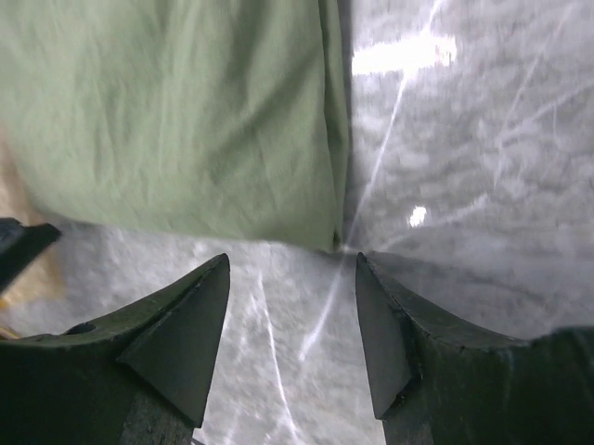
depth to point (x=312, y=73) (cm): 12.6
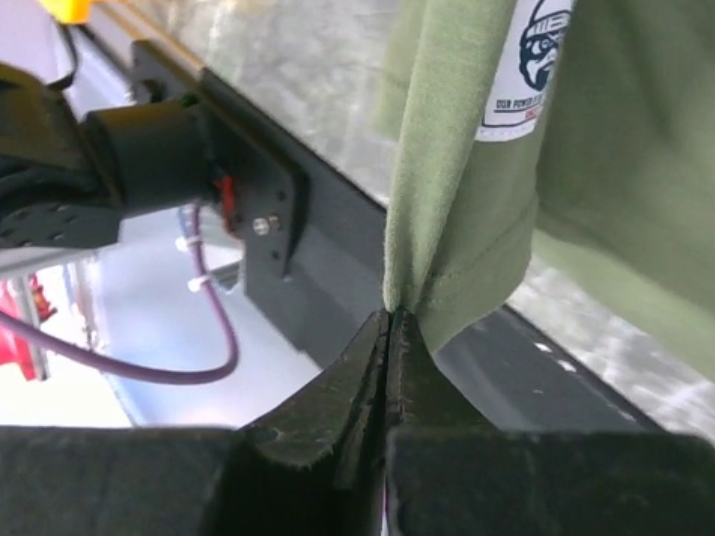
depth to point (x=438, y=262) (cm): 14.6
